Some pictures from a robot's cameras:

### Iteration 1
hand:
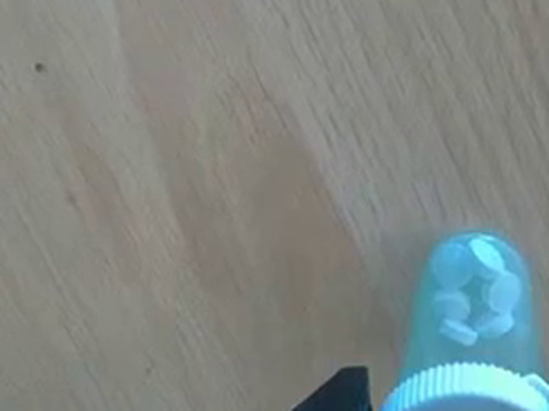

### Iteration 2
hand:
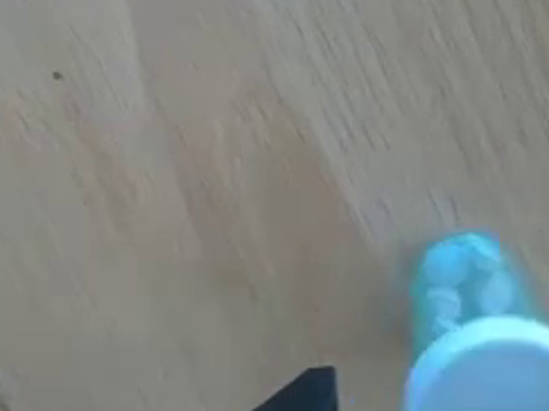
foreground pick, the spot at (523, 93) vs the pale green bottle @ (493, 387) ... The pale green bottle @ (493, 387).
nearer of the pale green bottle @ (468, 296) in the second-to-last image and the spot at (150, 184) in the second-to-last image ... The pale green bottle @ (468, 296) in the second-to-last image.
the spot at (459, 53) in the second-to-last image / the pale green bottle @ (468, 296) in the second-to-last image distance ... 50 mm.
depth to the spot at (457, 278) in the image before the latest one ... 129 mm.
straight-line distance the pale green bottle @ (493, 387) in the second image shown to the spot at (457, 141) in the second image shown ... 71 mm.
